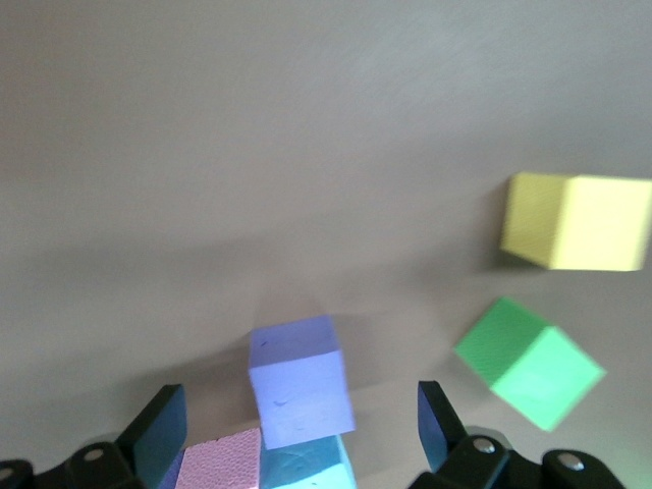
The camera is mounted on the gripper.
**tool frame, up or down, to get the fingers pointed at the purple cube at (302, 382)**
down

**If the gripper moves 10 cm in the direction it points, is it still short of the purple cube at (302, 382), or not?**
nope

